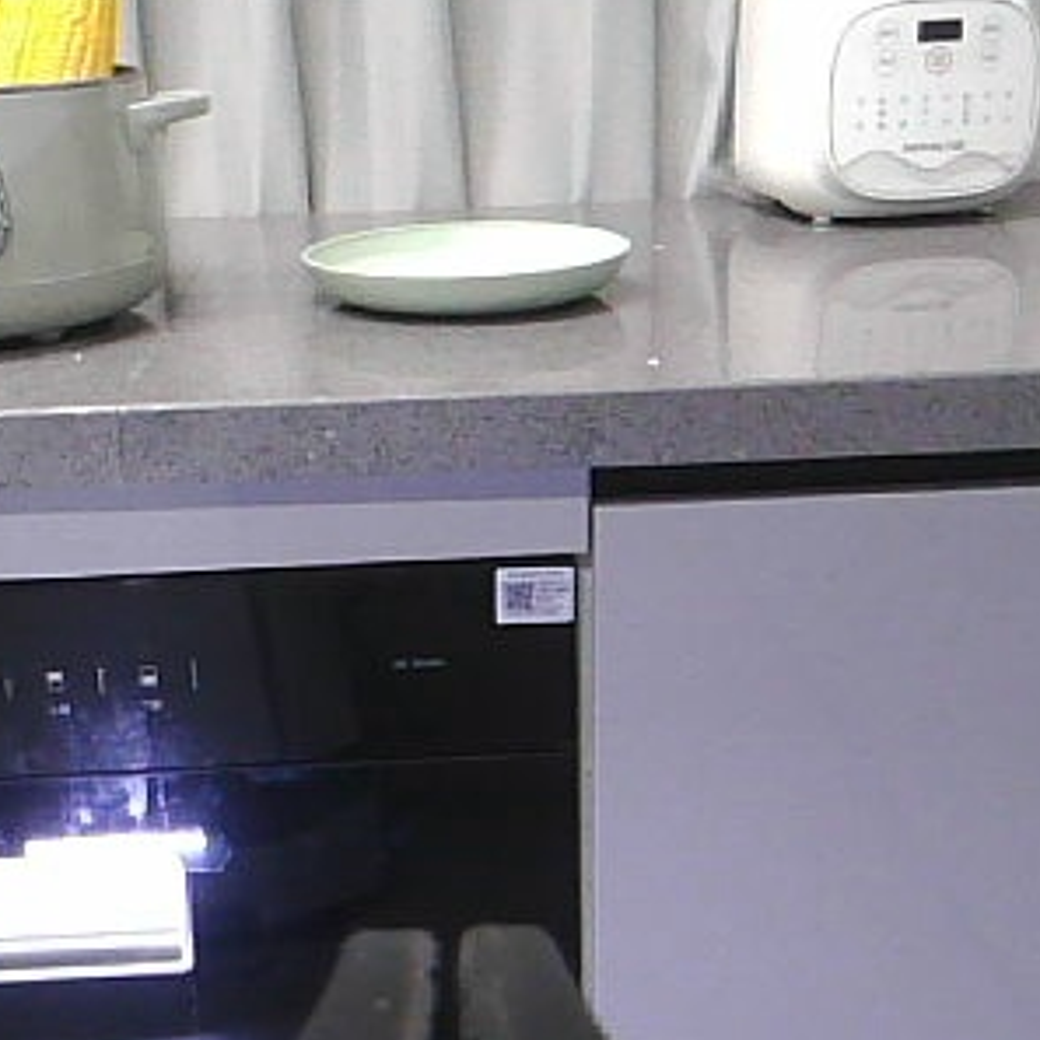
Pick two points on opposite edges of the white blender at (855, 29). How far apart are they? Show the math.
Actual size ≈ 21.4 cm
Endpoints: (740, 29), (1038, 29)
Size in pixels = 1038 - 740 = 298 px
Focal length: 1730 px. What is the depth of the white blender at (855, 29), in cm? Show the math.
Depth = focal length × actual size / size in pixels = 1730 × 21.4 / 298 = 124.2 cm
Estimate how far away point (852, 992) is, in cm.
98.5
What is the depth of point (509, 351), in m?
0.918
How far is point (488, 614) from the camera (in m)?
0.896
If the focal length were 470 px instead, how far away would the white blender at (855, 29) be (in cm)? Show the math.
Depth = focal length × actual size / size in pixels = 470 × 21.4 / 298 = 33.8 cm
